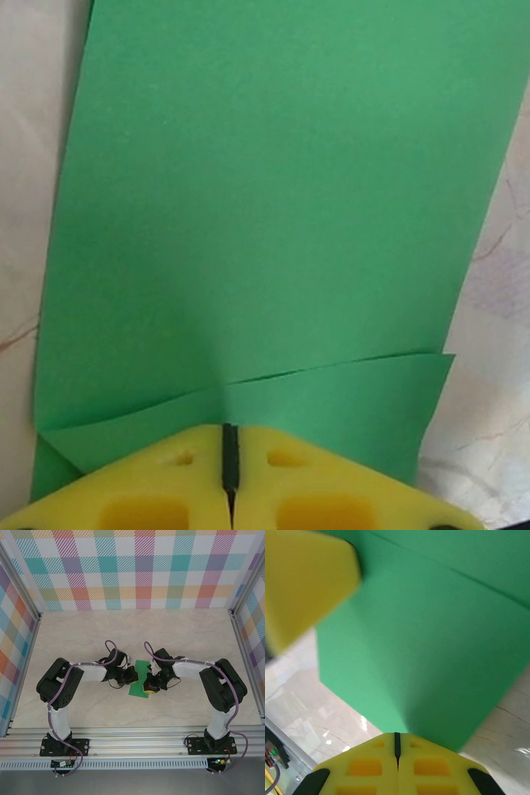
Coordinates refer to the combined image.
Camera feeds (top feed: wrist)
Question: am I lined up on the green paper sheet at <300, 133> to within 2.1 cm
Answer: No

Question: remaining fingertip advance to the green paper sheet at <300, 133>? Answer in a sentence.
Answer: The approach-axis offset between the TCP and the green paper sheet at <300, 133> is 1.8 cm.

